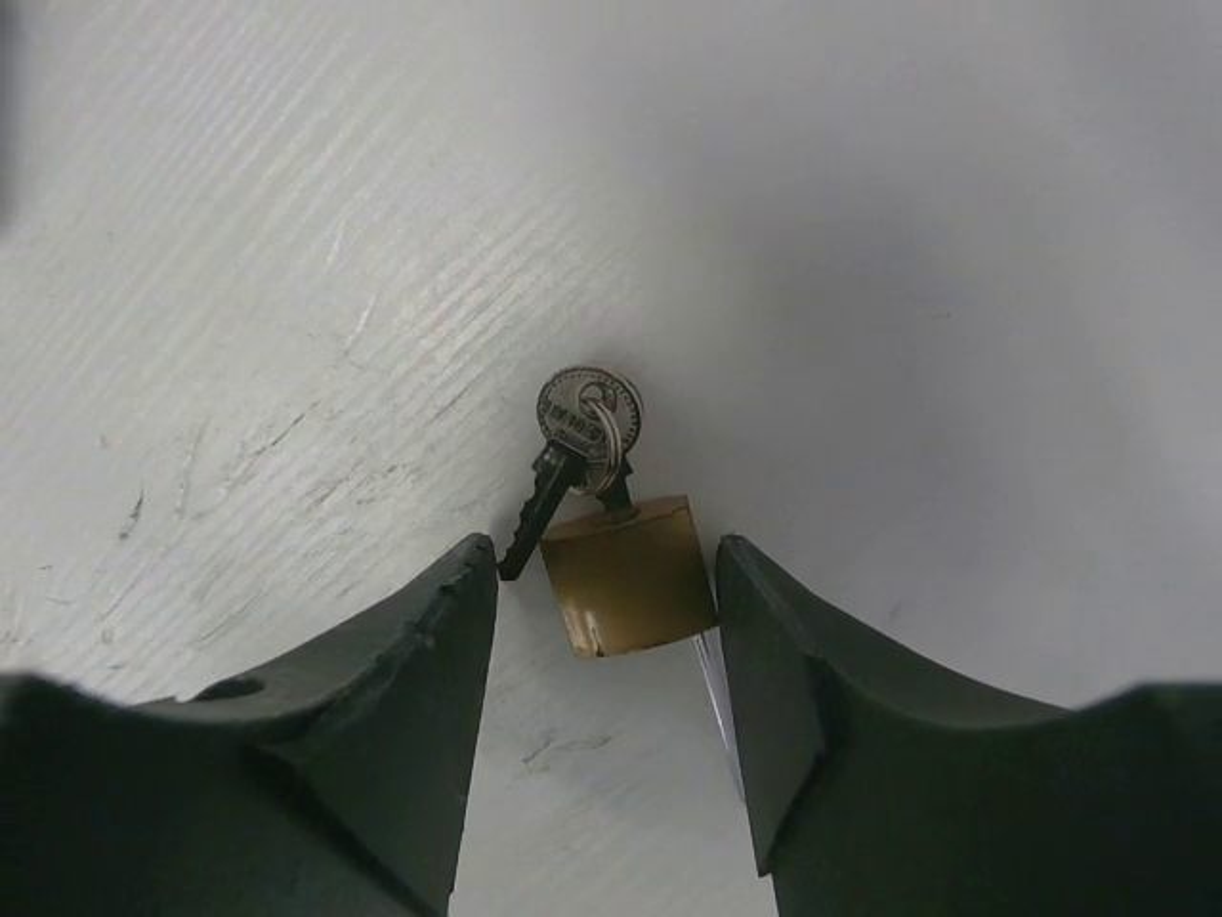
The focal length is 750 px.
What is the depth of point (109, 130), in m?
0.14
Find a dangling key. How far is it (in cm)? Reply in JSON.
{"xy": [575, 434], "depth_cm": 13.9}
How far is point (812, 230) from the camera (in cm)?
13.6
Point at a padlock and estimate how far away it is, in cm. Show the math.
Pixel: (625, 568)
Edges: (557, 597), (703, 561)
Span in the image = sqrt((703 - 557)^2 + (597 - 561)^2) = 150 px
Physical span ≈ 2.9 cm
Distance = focal length * physical span / span in the image = 750 * 2.9 / 150 = 14.5 cm
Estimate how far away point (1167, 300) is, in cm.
13.5
